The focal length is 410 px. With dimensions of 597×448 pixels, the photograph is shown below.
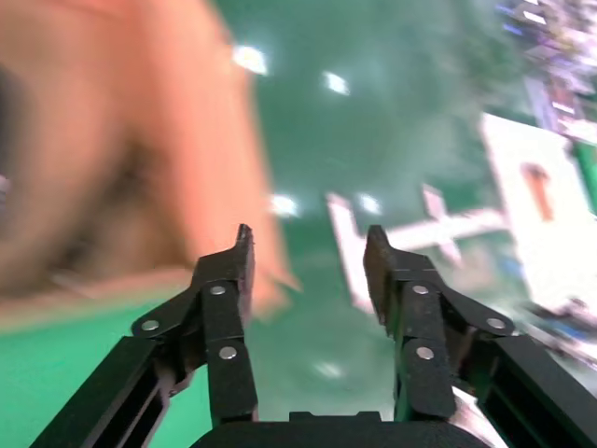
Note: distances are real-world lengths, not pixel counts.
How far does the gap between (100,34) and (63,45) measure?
0.033 m

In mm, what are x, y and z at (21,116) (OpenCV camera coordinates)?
(-185, -72, 264)

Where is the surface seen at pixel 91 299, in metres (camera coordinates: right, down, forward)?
(-0.137, 0.050, 0.264)

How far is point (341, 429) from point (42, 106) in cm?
29.9

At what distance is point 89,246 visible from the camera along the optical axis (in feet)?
0.901

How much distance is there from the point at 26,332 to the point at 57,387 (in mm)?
38

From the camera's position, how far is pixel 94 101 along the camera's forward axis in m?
0.301

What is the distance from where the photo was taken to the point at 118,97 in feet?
1.030

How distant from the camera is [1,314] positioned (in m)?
0.229

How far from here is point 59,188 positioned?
0.883 ft

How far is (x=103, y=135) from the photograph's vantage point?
0.299 meters

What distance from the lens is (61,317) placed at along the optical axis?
0.251 m

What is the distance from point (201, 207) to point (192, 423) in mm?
164

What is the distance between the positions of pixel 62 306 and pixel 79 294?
0.013 metres

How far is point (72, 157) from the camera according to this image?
0.921 feet

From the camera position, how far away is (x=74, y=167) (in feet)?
0.917

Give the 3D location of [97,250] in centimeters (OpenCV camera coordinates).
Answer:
(-14.0, 1.9, 27.8)

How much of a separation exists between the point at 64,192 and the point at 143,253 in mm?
68
